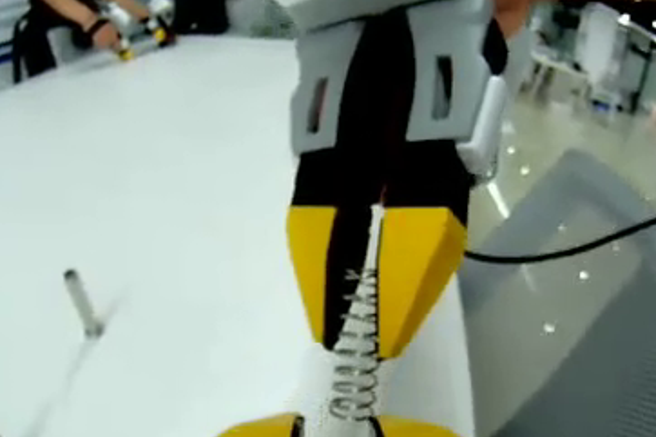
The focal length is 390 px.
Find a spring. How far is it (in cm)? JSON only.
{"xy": [356, 349], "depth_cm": 11.8}
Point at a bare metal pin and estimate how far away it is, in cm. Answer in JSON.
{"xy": [75, 285], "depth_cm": 20.9}
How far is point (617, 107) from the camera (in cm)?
430.3
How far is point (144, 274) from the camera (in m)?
0.296
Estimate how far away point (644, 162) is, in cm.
313.9
